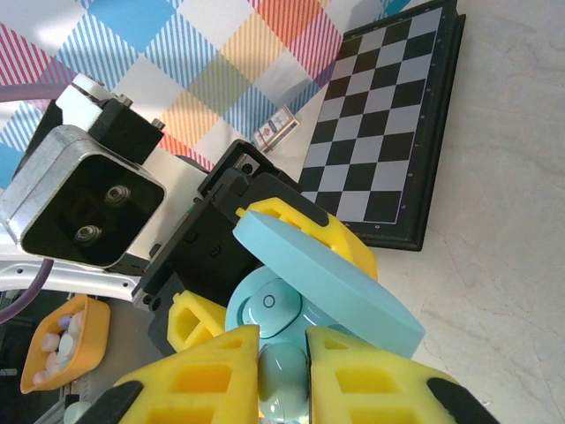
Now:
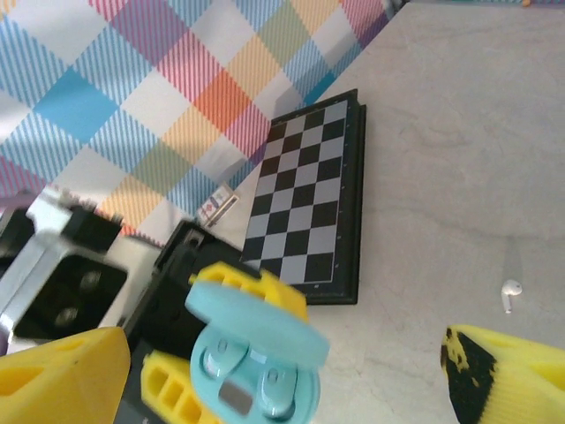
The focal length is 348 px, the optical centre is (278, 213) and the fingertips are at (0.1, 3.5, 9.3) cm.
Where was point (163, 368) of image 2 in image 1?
[194, 311]
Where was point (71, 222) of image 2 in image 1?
[102, 116]
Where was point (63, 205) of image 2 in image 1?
[95, 96]
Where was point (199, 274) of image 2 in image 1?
[250, 207]
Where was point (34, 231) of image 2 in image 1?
[58, 125]
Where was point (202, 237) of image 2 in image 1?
[257, 164]
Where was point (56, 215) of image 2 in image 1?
[87, 107]
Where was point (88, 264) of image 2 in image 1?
[117, 171]
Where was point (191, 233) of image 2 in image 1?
[244, 158]
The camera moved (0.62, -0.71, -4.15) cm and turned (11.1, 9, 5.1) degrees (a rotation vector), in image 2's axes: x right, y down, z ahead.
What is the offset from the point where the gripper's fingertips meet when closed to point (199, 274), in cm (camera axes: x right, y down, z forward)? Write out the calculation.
Same point in image 1: (250, 207)
Lens distortion: small
Corrected for the turn = (250, 207) rotated by (-11.1, -9, -5.1) degrees = (195, 281)
Parallax in y = 281 - 274 = 7 px, too small to triangulate
Depth: about 17.7 cm
Right of the camera = (x - centre x) * depth / focal length = (199 - 278) * 17.7 / 348 = -4.0 cm
Down from the camera = (y - centre y) * depth / focal length = (274 - 213) * 17.7 / 348 = 3.1 cm
Offset = (right, down, depth) - fingertips = (-4.0, 3.1, 17.7) - (0.1, 3.5, 9.3) = (-4.1, -0.4, 8.4) cm
If I closed now, would that point be between the fingertips? no
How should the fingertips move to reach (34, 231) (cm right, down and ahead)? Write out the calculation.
Same point in image 1: (58, 125)
Lens distortion: small
Corrected for the turn = (58, 125) rotated by (-11.1, -9, -5.1) degrees = (-25, 212)
Parallax in x = -25 - 34 = -59 px
Pixels from centre = -25 - 278 = -303 px
Depth = (focal length * move right - pixels from centre * move ahead) / parallax = (348 * 0.62 - (-303) * (-4.15)) / (-59) = (215.76 - 1257.45) / (-59) = -1041.69 / (-59) = 17.7 cm
Right of the camera: about -12.6 cm
Down from the camera: about 1.0 cm
Offset = (right, down, depth) - fingertips = (-12.6, 1.0, 17.7) - (0.1, 3.5, 9.3) = (-12.7, -2.5, 8.4) cm
If I closed now, would that point be between the fingertips? no
